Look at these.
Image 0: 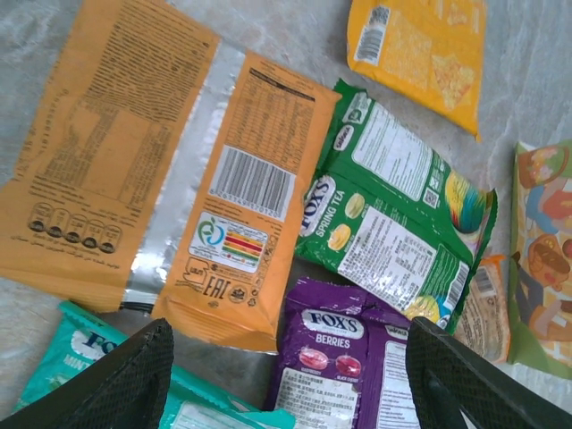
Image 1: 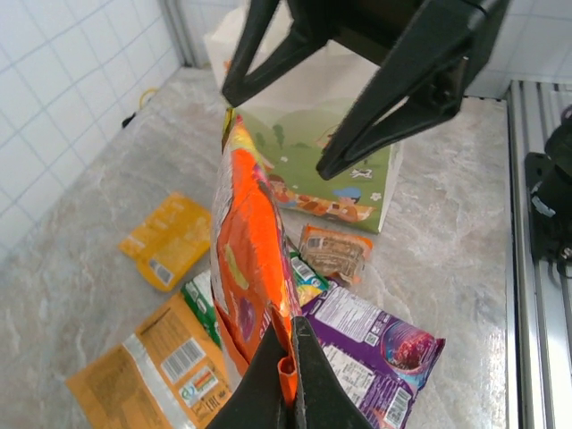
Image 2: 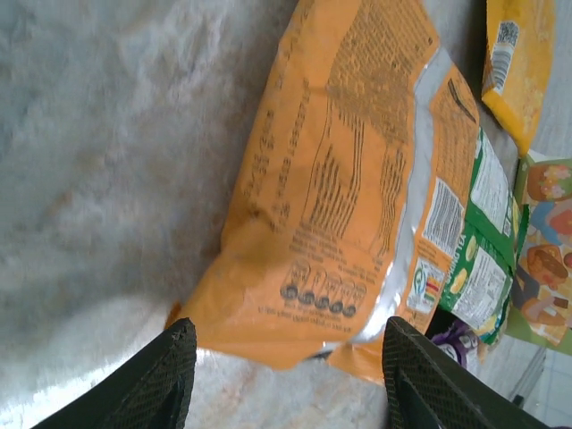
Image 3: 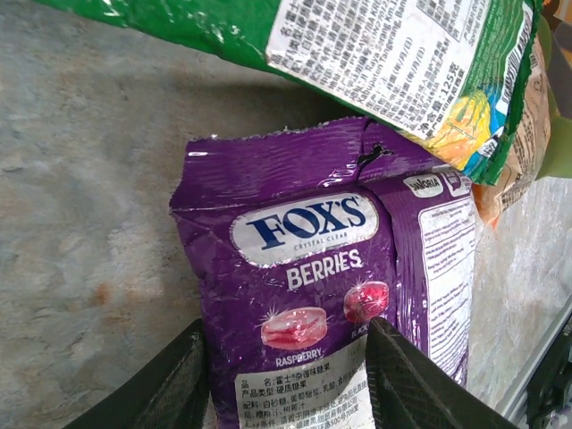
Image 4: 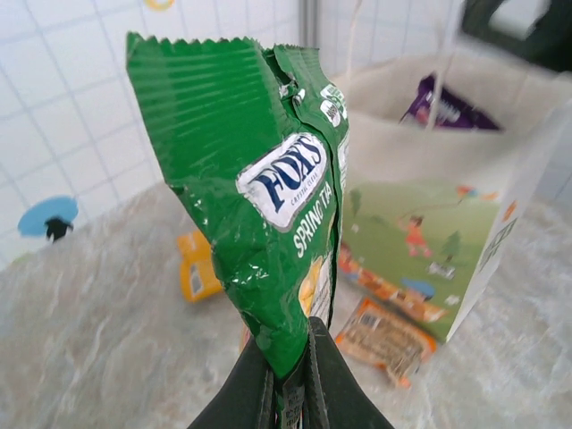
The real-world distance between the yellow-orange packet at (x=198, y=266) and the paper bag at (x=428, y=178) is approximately 32.0 cm.
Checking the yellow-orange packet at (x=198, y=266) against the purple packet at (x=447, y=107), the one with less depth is the purple packet.
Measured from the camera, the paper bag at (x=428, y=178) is 28.3 cm away.
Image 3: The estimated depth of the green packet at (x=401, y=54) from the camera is 8.2 cm.
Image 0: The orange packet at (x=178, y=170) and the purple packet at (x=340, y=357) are 14.6 cm apart.
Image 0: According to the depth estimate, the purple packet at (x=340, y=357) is 21.5 cm from the camera.
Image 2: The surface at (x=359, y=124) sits 13.0 cm from the camera.
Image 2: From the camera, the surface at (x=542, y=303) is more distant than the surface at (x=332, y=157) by 22.8 cm.
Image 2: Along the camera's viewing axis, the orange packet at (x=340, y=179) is 12.0 cm out.
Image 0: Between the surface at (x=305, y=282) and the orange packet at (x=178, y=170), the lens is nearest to the orange packet at (x=178, y=170).
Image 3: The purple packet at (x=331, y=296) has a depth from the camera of 8.5 cm.
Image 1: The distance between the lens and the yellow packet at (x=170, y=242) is 49.6 cm.
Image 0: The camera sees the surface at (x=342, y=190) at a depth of 22.8 cm.
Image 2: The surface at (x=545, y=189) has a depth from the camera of 33.7 cm.
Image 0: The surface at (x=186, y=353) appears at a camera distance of 20.4 cm.
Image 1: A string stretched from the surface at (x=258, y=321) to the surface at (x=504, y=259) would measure 46.8 cm.
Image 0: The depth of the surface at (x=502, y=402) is 5.5 cm.
